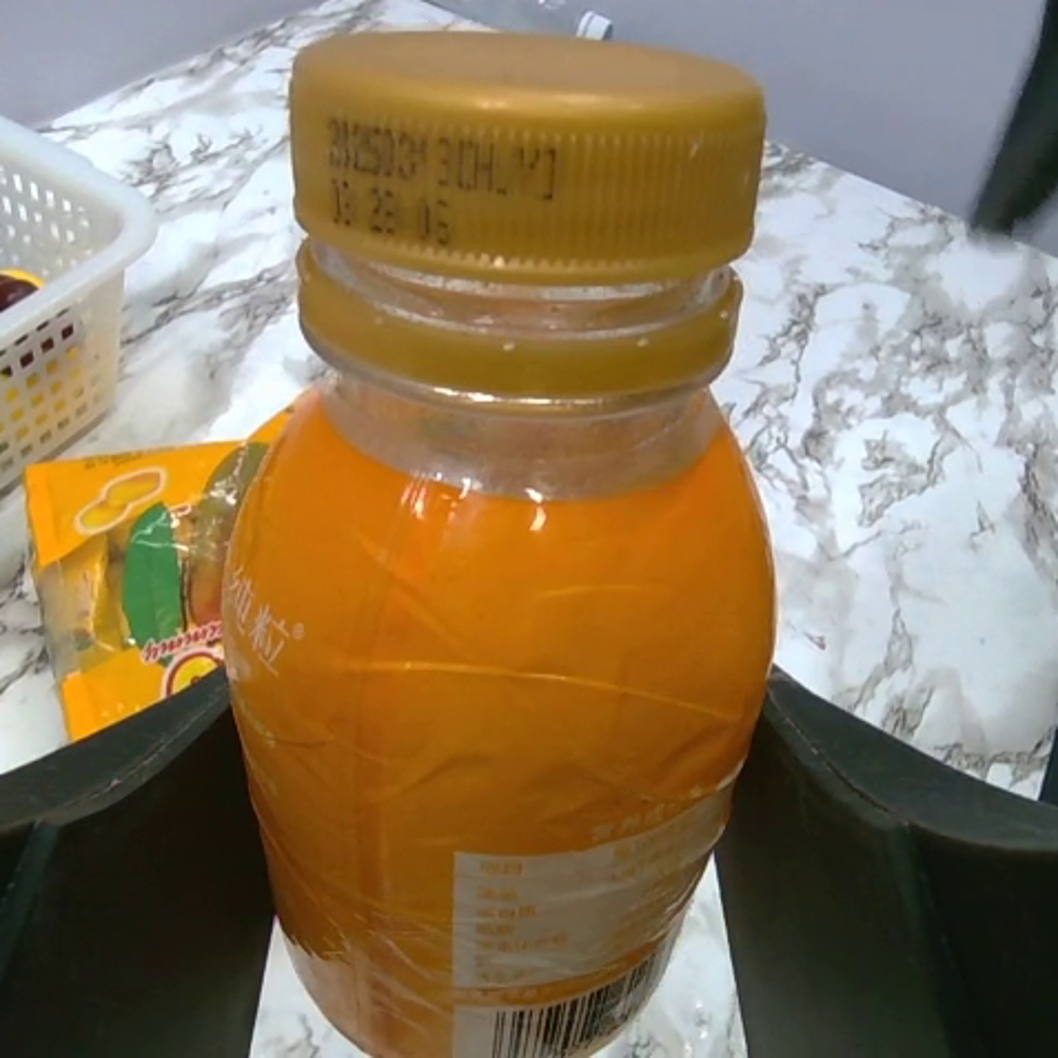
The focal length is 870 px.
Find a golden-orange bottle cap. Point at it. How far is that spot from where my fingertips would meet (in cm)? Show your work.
Where the fingertips would meet: pixel (503, 646), depth ≈ 14.9 cm
Golden-orange bottle cap: pixel (531, 158), depth ≈ 5.8 cm
Forward = object depth - fingertip depth = 5.8 - 14.9 = -9.1 cm
Right of the fingertips ≈ 0.6 cm
Down from the fingertips ≈ -4.4 cm
Distance = √(forward² + right² + down²) = √((-9.1)² + 0.6² + (-4.4)²) = 10.1 cm
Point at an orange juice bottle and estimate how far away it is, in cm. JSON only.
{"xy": [502, 597], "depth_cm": 7.3}
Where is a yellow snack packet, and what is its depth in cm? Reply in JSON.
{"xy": [127, 526], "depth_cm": 30.2}
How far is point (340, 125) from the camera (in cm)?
6.1
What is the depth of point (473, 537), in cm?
7.3
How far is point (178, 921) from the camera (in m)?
0.092
